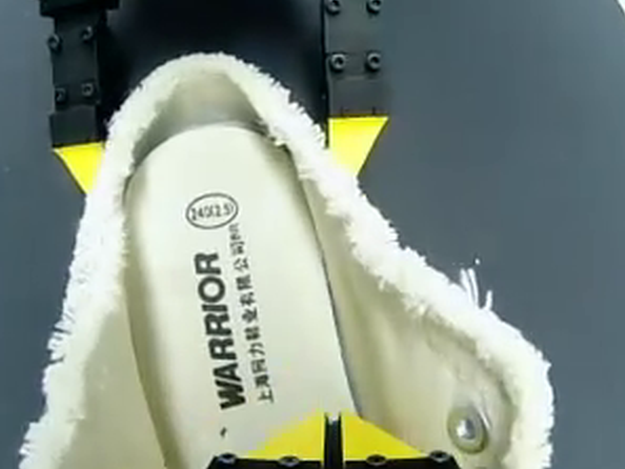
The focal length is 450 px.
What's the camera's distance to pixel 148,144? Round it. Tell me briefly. In this image, the depth of pixel 148,144 is roughly 13 centimeters.
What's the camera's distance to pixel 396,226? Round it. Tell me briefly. In this image, the depth of pixel 396,226 is roughly 17 centimeters.
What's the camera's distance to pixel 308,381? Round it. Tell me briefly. In this image, the depth of pixel 308,381 is roughly 12 centimeters.
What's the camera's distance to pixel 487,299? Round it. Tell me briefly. In this image, the depth of pixel 487,299 is roughly 17 centimeters.
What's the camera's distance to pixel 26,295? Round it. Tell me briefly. In this image, the depth of pixel 26,295 is roughly 16 centimeters.
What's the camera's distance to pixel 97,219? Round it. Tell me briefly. In this image, the depth of pixel 97,219 is roughly 10 centimeters.
